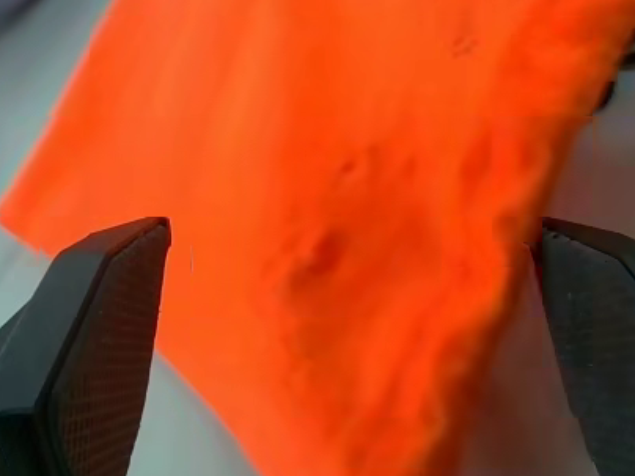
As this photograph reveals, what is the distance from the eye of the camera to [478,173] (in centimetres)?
10.6

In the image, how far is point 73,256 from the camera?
7.9 centimetres

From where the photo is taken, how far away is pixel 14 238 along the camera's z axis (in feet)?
0.790

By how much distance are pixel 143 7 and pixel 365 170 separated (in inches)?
5.67

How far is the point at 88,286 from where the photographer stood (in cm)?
7.2

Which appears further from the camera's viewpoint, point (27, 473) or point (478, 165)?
point (478, 165)

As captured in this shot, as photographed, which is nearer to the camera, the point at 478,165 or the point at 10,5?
the point at 478,165

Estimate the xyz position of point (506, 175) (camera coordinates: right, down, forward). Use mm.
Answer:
(30, -10, 100)

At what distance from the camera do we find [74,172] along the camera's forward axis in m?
0.219

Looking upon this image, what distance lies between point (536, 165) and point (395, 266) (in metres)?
0.030

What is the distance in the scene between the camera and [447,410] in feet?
0.299

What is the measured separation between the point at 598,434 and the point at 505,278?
2.4 cm

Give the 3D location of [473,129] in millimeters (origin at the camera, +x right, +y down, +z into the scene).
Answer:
(28, -20, 111)

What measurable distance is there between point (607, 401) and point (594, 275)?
0.016 metres

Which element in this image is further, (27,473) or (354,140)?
(354,140)

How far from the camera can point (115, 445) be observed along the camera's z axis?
0.077 metres

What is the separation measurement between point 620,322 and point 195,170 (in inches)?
4.67

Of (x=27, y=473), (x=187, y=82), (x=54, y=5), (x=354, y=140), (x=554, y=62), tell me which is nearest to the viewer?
(x=27, y=473)

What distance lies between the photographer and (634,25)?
0.106 metres

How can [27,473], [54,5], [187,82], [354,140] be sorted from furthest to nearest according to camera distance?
[54,5] > [187,82] > [354,140] > [27,473]

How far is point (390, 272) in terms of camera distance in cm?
11.3

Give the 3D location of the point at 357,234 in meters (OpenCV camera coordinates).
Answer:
(0.008, -0.001, 0.122)
